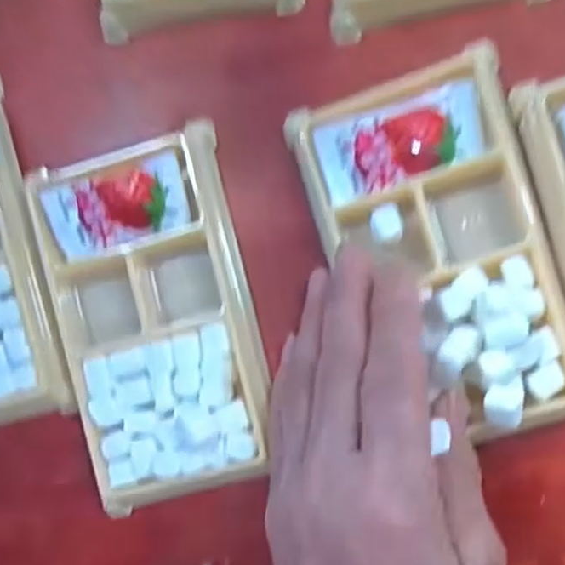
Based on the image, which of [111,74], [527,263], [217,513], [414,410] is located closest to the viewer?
[414,410]

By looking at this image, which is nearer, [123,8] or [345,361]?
[345,361]

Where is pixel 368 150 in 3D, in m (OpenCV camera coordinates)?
(0.032, -0.045, 0.243)

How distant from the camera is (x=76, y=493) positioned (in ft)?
0.902

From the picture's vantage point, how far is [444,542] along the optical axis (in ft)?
0.584

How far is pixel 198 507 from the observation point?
26.2 cm

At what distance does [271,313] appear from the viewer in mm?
260

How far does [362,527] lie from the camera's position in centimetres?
17.6

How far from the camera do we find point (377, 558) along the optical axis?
17.2cm

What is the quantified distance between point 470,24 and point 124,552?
0.812ft

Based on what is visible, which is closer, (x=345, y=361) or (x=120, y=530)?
(x=345, y=361)

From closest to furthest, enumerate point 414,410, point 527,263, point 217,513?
point 414,410
point 527,263
point 217,513

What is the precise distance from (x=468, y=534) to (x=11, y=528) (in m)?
0.197

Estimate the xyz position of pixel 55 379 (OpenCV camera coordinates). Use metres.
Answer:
(-0.089, 0.041, 0.269)

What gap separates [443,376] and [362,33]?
0.432 ft

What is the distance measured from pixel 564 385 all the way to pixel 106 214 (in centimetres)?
18.3

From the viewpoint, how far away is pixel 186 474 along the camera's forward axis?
24.3cm

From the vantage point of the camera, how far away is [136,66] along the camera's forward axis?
28.7cm

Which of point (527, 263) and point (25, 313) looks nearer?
point (527, 263)

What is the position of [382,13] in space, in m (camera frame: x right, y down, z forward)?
(0.038, -0.094, 0.256)

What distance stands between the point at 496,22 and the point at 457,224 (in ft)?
0.242

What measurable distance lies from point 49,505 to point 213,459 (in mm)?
85

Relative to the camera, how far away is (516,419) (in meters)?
0.212
